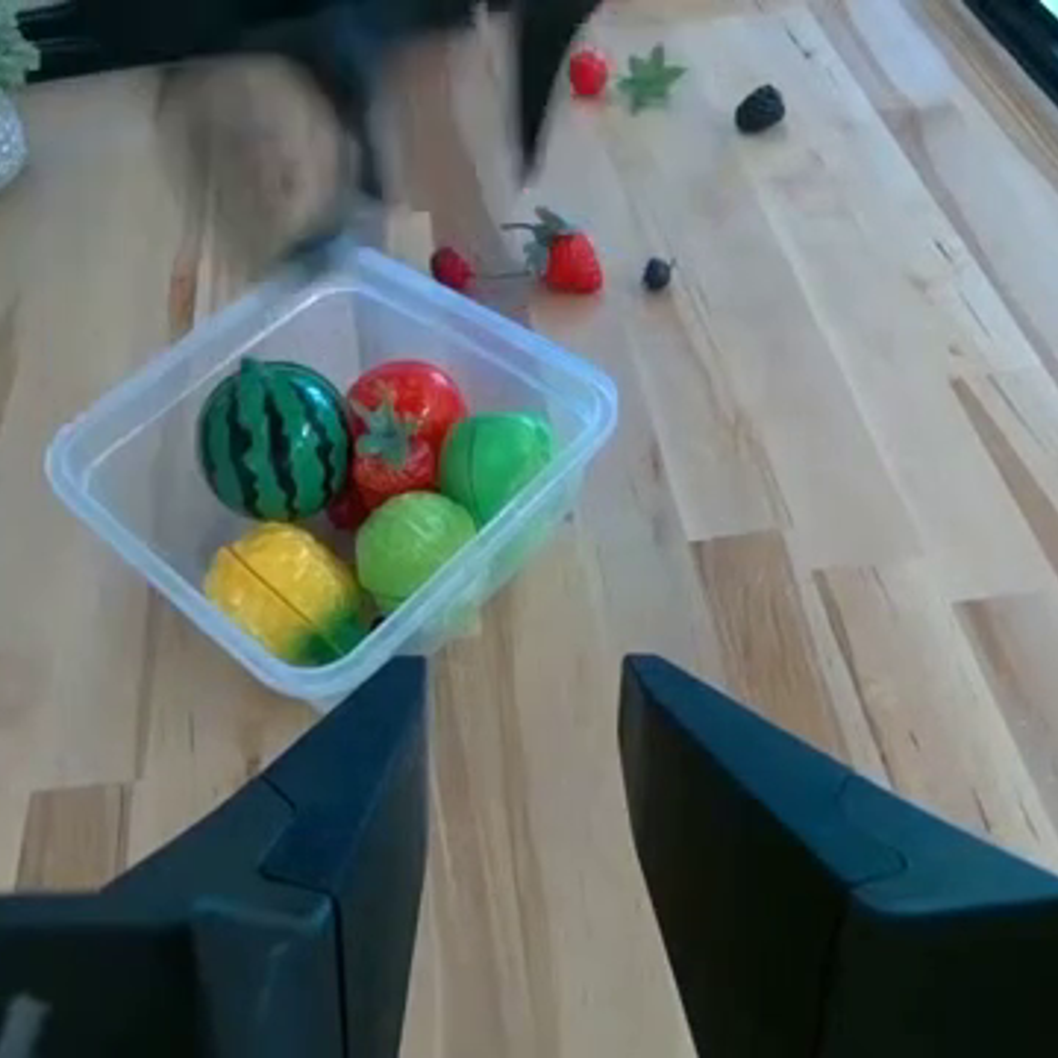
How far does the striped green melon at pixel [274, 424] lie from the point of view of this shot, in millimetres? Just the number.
372
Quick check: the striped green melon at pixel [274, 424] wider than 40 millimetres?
yep
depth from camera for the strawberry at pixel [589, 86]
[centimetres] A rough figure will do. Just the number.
62
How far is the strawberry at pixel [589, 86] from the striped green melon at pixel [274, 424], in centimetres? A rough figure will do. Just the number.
38
